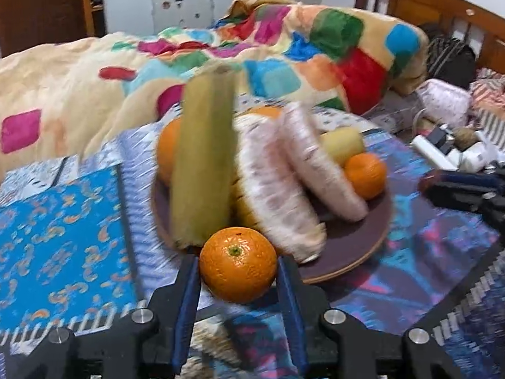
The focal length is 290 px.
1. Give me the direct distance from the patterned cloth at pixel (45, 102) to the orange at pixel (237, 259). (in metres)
0.527 metres
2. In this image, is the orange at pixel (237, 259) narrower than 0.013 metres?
No
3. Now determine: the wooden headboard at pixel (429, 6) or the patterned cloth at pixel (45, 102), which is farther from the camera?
The wooden headboard
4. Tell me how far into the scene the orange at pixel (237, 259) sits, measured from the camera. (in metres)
0.110 metres
